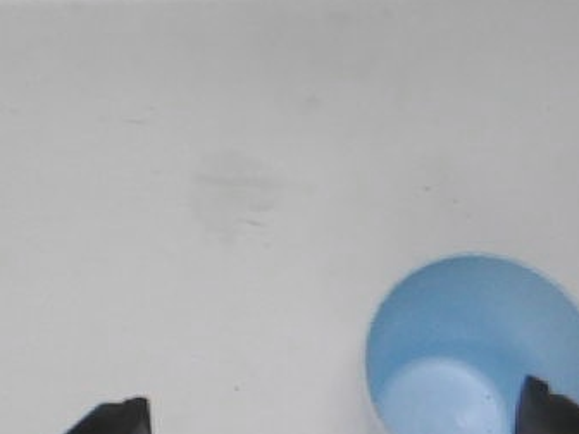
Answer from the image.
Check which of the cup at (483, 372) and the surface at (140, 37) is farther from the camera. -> the surface at (140, 37)
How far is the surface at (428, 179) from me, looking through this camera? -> ~14.8 inches
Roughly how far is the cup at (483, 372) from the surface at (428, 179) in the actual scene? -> ~3.6 inches
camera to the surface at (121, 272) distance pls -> ~14.0 inches
